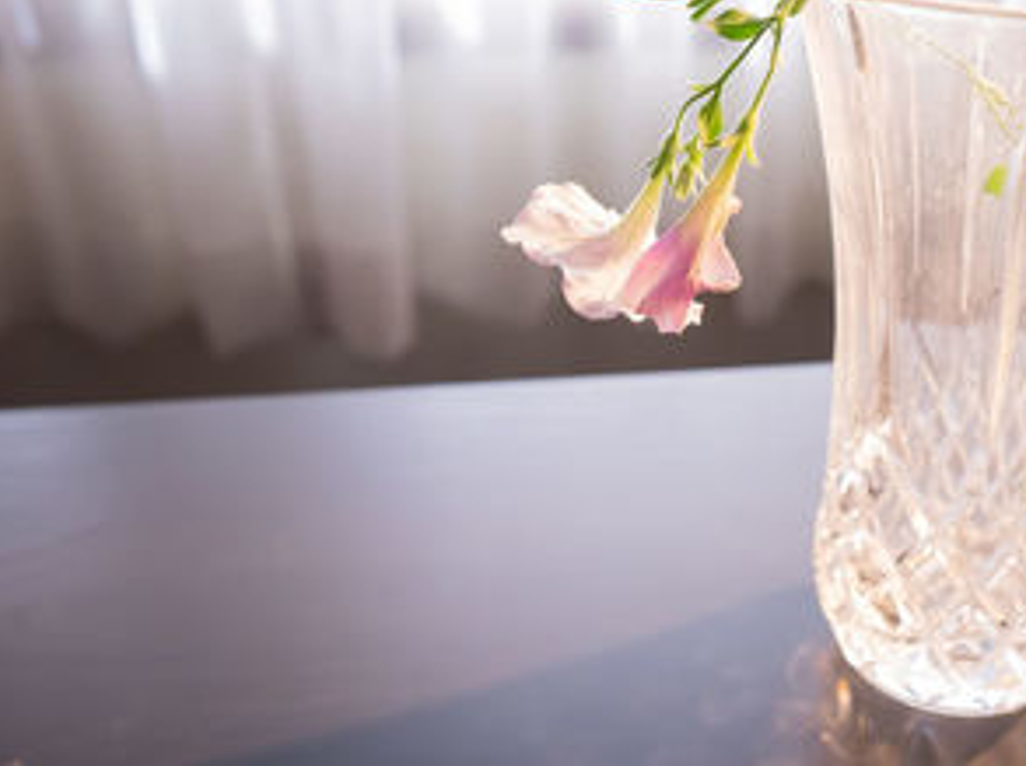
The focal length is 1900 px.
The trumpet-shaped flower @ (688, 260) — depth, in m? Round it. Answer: Approximately 0.48 metres.
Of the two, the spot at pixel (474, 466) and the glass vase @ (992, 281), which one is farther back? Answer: The spot at pixel (474, 466), I'd say.
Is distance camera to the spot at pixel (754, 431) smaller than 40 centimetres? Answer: No.
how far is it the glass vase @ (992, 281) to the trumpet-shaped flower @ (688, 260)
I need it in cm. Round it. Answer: 8 centimetres or so.
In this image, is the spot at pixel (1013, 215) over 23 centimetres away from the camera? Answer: Yes.
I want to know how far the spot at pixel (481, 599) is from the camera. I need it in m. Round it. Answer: The spot at pixel (481, 599) sits about 0.58 metres away.
